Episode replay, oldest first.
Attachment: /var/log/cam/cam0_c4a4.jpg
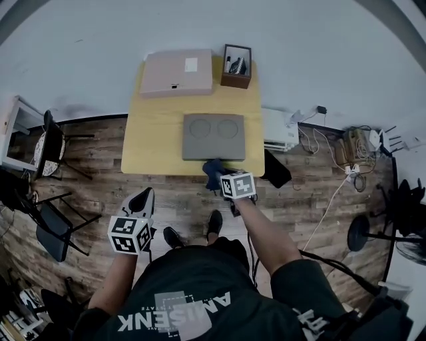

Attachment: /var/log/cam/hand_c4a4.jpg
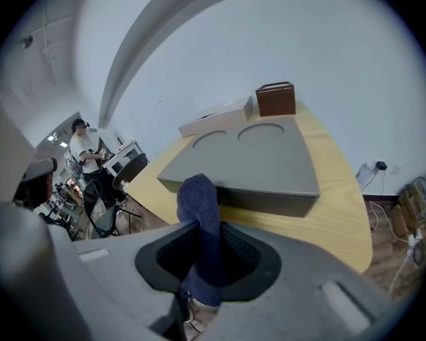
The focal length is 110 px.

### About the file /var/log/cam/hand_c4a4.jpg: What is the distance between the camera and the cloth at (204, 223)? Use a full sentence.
The z-distance from the camera to the cloth at (204, 223) is 93 mm.

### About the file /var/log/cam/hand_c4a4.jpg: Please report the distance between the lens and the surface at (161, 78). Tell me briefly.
The depth at the surface at (161, 78) is 560 mm.

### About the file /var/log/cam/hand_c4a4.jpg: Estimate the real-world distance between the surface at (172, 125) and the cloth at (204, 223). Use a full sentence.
The surface at (172, 125) and the cloth at (204, 223) sit about 933 mm from each other.

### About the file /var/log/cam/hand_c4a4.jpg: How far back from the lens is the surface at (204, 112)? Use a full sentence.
Relative to the camera, the surface at (204, 112) sits at a depth of 489 mm.

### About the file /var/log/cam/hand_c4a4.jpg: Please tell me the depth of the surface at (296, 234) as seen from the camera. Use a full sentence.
Along the camera's viewing axis, the surface at (296, 234) is 90 mm out.

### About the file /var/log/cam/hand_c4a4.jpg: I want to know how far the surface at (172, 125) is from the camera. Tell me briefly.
The depth of the surface at (172, 125) is 844 mm.

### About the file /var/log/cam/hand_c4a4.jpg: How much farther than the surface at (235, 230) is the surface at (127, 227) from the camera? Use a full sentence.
Relative to the camera, the surface at (127, 227) is deeper than the surface at (235, 230) by 1115 mm.

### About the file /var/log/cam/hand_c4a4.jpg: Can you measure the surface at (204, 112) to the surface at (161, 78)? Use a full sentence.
The 3D distance between the surface at (204, 112) and the surface at (161, 78) comes to 479 mm.

